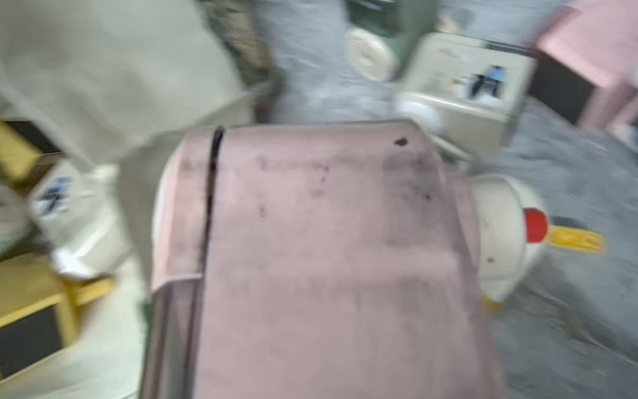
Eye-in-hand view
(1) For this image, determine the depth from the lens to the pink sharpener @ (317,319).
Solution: 72 mm
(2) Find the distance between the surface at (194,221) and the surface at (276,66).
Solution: 341 mm
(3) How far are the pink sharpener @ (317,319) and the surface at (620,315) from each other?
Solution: 239 mm
